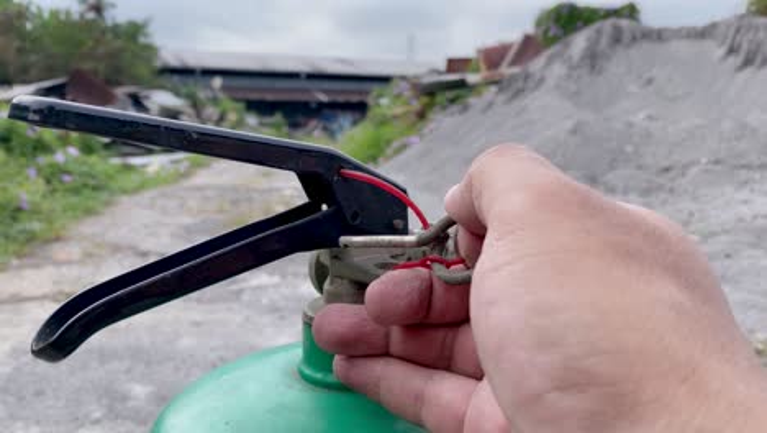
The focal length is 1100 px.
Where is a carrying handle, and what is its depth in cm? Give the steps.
Position in the image: (186, 274)
Opposite edges: (31, 346), (336, 212)
Size in the image = √((336 − 31)² + (346 − 212)²) = 333 px
True size ≈ 12.4 cm
Depth = focal length × true size / size in the image = 1100 × 12.4 / 333 = 41.0 cm
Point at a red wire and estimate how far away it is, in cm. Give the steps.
Position in the image: (412, 207)
Opposite edges: (348, 169), (448, 268)
Size in the image = √((448 − 348)² + (268 − 169)²) = 141 px
True size ≈ 5.3 cm
Depth = focal length × true size / size in the image = 1100 × 5.3 / 141 = 41.3 cm
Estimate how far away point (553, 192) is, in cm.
39.8
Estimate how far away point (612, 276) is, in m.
0.39
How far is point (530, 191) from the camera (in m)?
0.40
